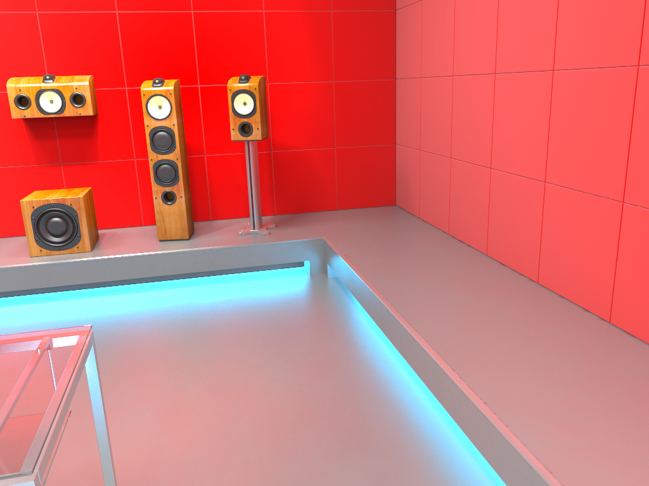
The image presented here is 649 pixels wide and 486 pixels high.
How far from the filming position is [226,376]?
2470mm

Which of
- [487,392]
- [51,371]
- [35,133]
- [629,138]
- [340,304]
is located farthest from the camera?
[35,133]

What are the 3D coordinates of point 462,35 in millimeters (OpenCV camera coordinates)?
(802, -1206, 3254)

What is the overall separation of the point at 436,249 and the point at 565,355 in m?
1.40

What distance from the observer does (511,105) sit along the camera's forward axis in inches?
112

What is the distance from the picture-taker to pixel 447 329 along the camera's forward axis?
2.28 meters

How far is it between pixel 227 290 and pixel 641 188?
2.35 m

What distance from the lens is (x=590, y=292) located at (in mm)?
2383

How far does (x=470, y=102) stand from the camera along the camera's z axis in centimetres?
324

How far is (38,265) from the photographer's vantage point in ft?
11.0

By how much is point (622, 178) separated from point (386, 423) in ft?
4.24

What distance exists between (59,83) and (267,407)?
2659 mm

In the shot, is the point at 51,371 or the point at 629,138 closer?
the point at 51,371

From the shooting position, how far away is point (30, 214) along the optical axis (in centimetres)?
344

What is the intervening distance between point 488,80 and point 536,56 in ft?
1.43

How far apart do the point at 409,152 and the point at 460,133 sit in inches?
33.3

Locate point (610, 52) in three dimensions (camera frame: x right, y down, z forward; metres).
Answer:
(1.09, -0.73, 2.14)

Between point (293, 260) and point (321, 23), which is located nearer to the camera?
point (293, 260)

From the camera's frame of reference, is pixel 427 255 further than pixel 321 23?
No

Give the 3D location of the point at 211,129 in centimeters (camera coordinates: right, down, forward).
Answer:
(-83, -84, 414)

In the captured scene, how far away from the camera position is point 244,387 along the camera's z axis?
2376mm

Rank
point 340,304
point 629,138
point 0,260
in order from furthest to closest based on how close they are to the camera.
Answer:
point 0,260 > point 340,304 > point 629,138

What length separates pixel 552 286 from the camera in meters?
2.64
